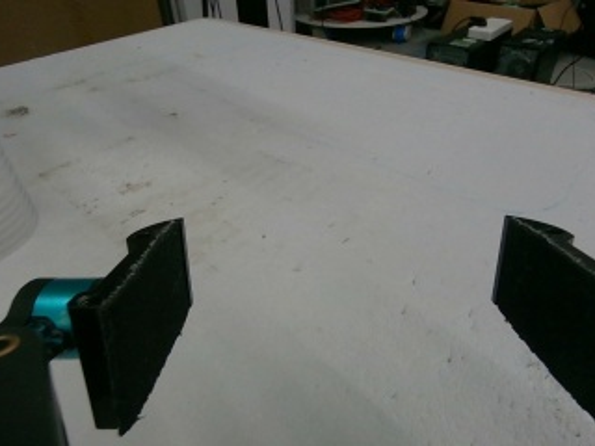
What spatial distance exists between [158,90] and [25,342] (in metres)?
0.393

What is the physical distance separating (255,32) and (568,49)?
2.210m

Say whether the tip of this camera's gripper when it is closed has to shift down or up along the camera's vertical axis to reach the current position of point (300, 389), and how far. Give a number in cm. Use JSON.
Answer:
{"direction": "down", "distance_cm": 5.7}

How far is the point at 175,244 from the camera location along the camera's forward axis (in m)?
0.096

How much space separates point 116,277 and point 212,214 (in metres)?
0.168

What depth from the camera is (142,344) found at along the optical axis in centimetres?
7.7

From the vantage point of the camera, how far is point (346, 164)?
0.907 ft

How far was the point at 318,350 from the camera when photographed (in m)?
0.166

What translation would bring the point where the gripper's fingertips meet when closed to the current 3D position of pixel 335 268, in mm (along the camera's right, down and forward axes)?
(10, 16, 89)

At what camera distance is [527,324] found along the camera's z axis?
8.9 cm

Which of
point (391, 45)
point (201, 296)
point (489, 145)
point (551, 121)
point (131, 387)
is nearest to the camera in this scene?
point (131, 387)

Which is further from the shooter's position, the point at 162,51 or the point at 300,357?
the point at 162,51

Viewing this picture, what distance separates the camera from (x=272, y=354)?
0.165 meters

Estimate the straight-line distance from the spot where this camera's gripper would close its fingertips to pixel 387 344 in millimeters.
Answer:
75

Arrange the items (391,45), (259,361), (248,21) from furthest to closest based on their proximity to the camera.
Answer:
(391,45) → (248,21) → (259,361)

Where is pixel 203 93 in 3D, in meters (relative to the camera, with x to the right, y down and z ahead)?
(-0.092, -0.127, 0.395)

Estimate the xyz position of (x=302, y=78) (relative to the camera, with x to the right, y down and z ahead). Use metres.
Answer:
(0.005, -0.148, 0.413)

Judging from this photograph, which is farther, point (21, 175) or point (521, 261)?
point (21, 175)

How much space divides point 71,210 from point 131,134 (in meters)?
0.103

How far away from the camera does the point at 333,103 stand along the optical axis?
36.1 cm

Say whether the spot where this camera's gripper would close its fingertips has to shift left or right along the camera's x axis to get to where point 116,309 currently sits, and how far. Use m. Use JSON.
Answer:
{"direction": "left", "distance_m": 0.040}

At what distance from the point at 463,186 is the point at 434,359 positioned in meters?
0.128

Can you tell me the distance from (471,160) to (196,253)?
19.0 cm

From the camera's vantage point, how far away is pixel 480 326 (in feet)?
0.560

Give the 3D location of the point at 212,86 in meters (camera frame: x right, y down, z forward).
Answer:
(-0.086, -0.139, 0.410)

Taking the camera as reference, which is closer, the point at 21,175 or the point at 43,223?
the point at 43,223

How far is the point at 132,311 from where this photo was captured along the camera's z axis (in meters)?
0.074
